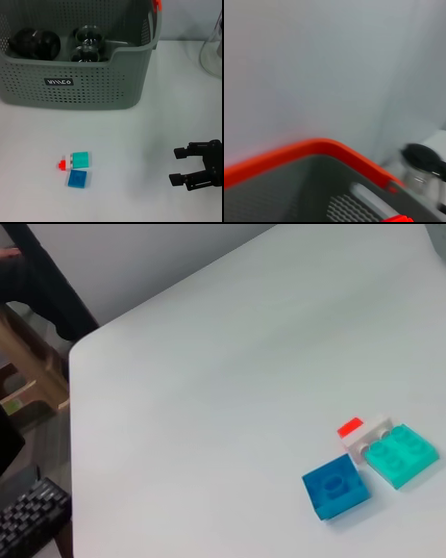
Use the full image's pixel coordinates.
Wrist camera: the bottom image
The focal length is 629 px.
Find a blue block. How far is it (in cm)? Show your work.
Position in the image: (336, 492)
Endpoints: (310, 500), (359, 475)
Size in the image = √((359 − 310)² + (500 − 475)²) = 55 px
Real size ≈ 3.2 cm
Depth = focal length × real size ÷ size in the image = 629 × 3.2 ÷ 55 = 36.6 cm
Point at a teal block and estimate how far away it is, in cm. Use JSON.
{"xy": [403, 457], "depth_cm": 35.9}
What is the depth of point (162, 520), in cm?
42.6
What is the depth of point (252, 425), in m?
0.466
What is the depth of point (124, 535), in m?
0.432
